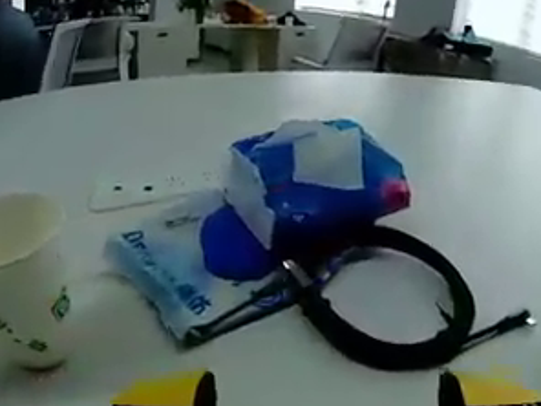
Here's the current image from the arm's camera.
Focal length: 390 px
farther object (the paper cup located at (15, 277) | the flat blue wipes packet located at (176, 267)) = The flat blue wipes packet.
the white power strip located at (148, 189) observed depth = 39 centimetres.
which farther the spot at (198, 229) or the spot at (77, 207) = The spot at (77, 207).
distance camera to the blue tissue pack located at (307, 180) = 28 centimetres.
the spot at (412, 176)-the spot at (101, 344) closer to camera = The spot at (101, 344).
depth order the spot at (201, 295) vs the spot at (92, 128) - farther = The spot at (92, 128).
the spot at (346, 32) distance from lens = 221 centimetres.
